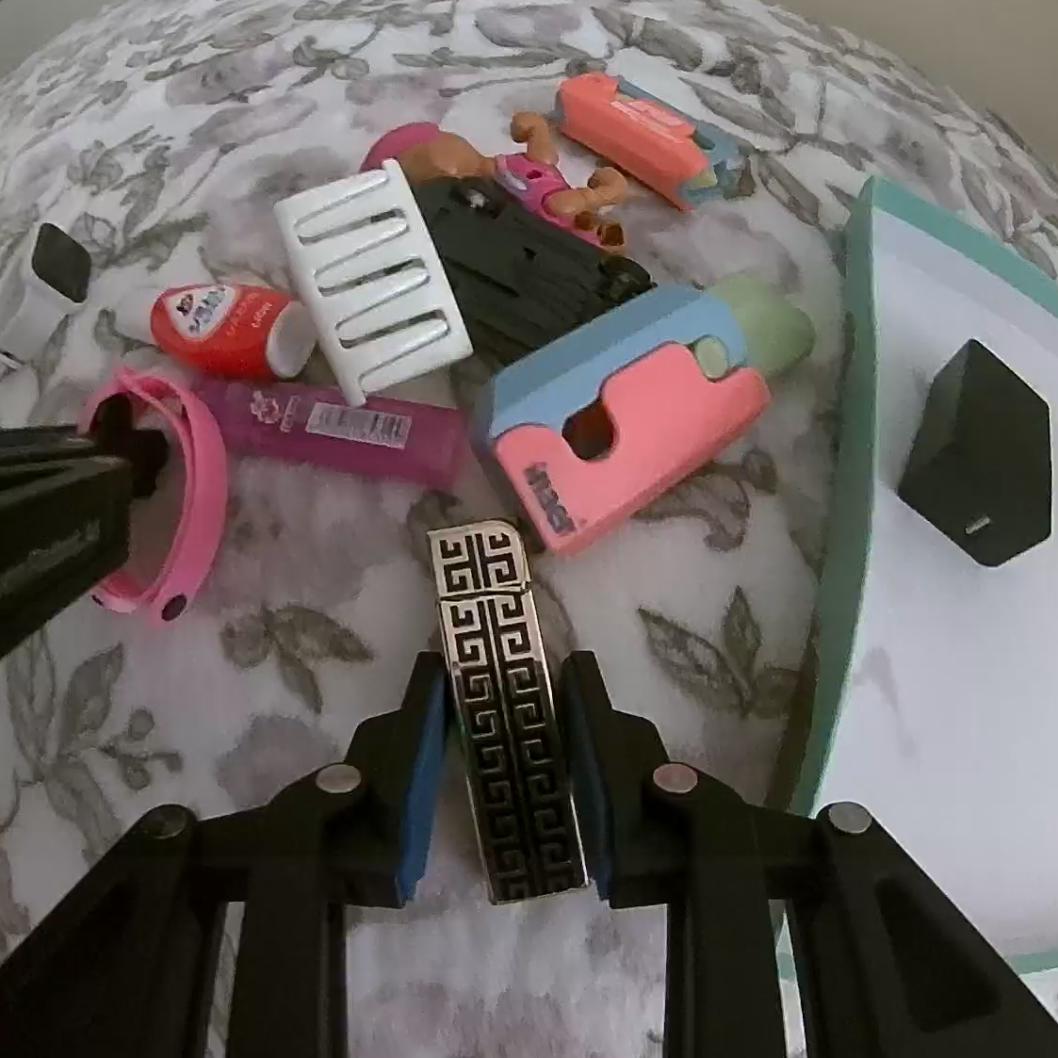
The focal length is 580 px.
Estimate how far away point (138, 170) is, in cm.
20.3
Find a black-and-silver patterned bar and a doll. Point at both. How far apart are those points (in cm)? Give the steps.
Black-and-silver patterned bar: pixel (504, 703), depth ≈ 10.7 cm
Doll: pixel (490, 166), depth ≈ 14.4 cm
Difference in the image plane ≈ 13.6 cm
Depth difference = 14.4 - 10.7 = 3.7 cm
Distance = √(difference in the image plane² + depth difference²) = √(13.6² + 3.7²) = 14.1 cm
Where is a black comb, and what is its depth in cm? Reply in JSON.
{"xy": [528, 269], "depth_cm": 13.4}
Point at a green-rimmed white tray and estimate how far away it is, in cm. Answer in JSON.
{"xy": [961, 609], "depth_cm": 12.2}
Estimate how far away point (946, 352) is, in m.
0.15
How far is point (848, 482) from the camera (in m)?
0.12
